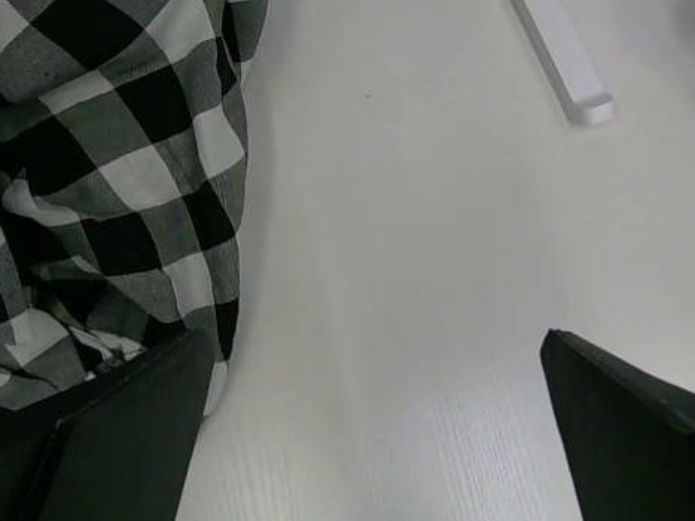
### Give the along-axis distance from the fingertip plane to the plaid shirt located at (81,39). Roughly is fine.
9 in

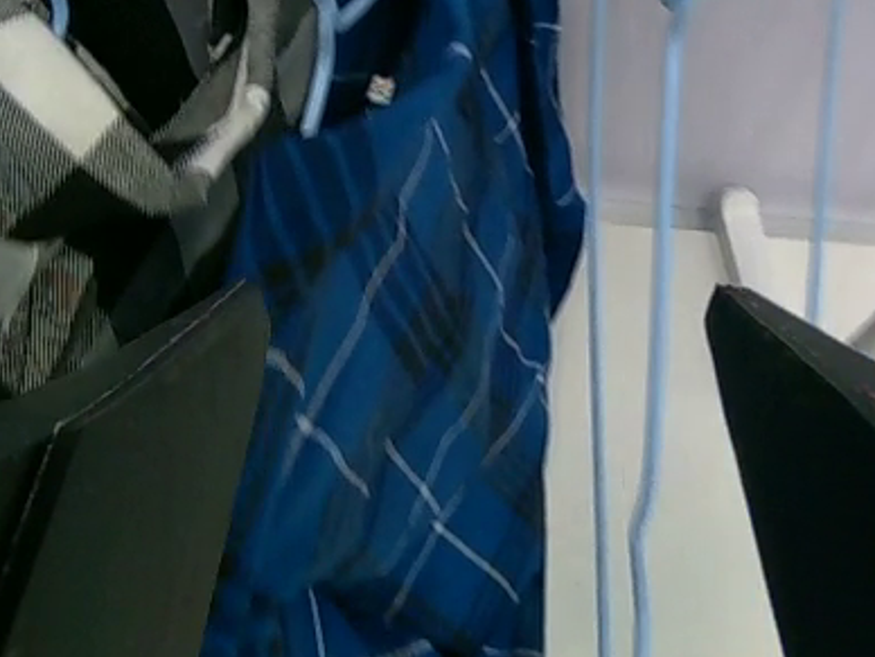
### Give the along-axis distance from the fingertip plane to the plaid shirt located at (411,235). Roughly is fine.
4 in

